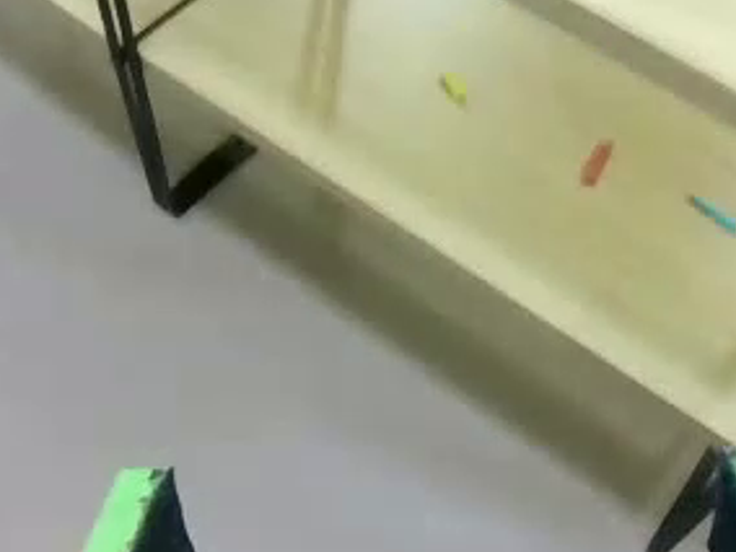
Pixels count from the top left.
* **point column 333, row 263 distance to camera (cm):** 63.5
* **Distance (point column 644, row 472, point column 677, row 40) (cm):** 34.8
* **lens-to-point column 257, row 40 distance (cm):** 52.2
